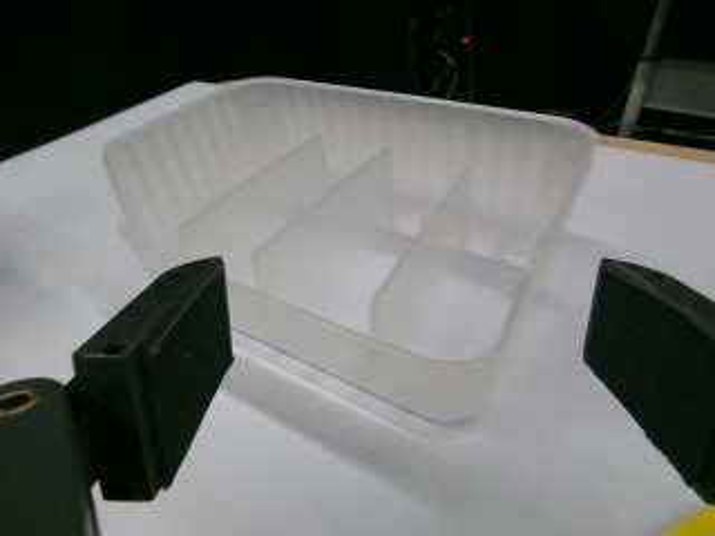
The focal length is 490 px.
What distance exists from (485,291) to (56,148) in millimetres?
463

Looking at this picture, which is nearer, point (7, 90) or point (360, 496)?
point (360, 496)

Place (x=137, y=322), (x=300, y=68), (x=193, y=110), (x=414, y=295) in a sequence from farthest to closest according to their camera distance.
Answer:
(x=300, y=68), (x=193, y=110), (x=414, y=295), (x=137, y=322)

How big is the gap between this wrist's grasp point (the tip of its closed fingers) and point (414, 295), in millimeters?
124

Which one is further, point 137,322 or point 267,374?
point 267,374

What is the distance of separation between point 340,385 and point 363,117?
16.3 centimetres

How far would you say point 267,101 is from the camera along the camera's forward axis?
329 millimetres

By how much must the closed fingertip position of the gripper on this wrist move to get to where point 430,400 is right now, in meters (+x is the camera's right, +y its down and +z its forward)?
(0.019, 0.048, 0.087)

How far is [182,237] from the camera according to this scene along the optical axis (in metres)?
0.248

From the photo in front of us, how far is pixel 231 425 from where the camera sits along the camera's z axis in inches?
8.89

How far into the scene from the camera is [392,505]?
191 millimetres

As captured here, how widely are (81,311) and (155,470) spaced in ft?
0.884

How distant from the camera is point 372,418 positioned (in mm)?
222

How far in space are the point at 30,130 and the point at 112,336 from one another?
1197 mm

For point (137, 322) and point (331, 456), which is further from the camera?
point (331, 456)

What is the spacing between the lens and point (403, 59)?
1.562 meters

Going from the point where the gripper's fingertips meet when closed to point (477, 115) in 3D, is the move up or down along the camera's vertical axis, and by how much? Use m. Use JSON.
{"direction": "up", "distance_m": 0.089}

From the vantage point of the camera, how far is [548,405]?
0.716ft

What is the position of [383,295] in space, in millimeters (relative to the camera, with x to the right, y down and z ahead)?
(10, 11, 196)

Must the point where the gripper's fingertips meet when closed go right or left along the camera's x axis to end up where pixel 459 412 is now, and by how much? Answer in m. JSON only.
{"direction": "right", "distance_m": 0.032}

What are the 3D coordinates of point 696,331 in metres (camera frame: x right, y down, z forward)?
(0.051, 0.010, 0.071)

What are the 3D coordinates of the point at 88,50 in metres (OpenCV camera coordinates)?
(-0.599, -0.485, 1.084)

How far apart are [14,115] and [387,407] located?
43.72 inches

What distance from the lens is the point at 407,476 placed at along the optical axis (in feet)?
0.654

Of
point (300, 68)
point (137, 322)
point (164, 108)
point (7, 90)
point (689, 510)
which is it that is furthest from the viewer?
point (300, 68)

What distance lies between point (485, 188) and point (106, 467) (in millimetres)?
246

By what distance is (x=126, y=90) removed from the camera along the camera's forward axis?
3.911ft
